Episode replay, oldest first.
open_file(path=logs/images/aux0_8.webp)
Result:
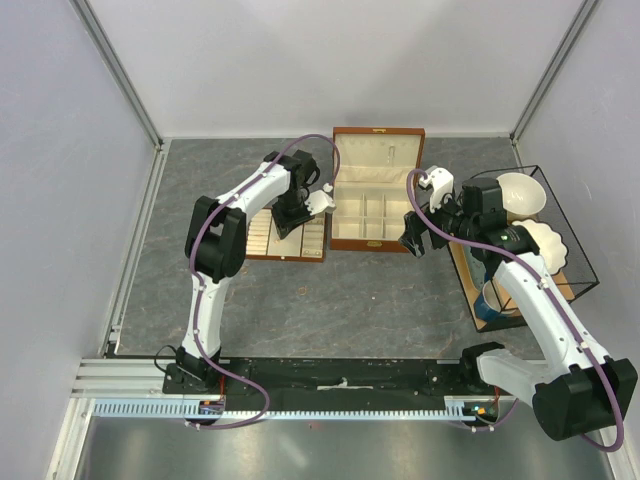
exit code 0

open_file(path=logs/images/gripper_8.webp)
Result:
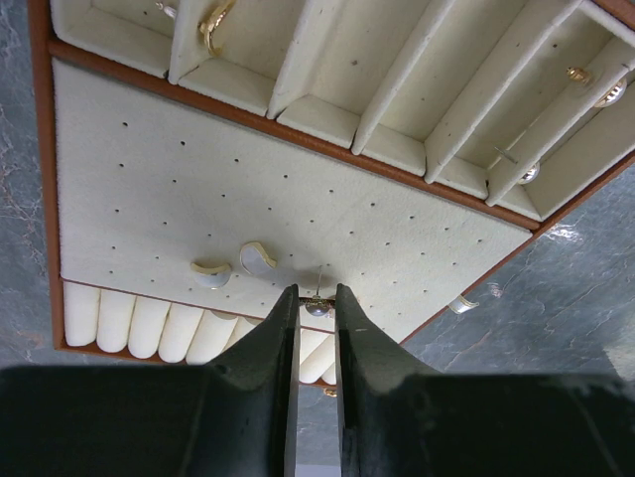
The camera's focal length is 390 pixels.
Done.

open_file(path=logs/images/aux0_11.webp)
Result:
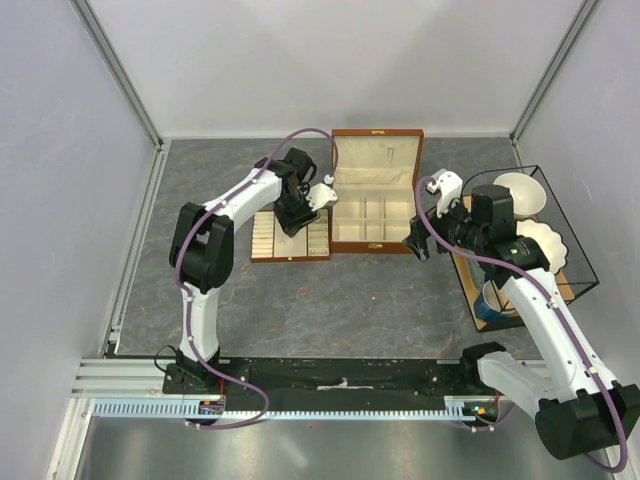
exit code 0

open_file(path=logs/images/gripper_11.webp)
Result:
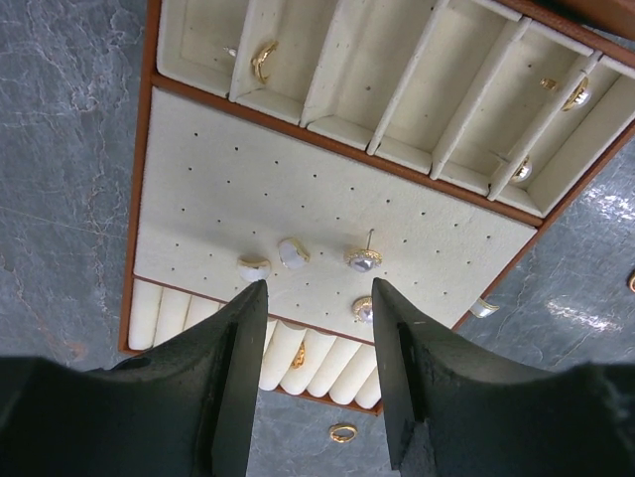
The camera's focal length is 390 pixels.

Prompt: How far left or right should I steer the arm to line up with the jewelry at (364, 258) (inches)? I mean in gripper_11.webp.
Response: 0.7 inches right

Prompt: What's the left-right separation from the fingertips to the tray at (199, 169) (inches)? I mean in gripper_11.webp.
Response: 1.7 inches left

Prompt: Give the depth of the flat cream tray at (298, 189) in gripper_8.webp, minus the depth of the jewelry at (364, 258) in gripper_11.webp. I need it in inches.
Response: -1.7 inches

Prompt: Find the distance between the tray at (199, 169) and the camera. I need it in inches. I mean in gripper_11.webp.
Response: 5.6 inches

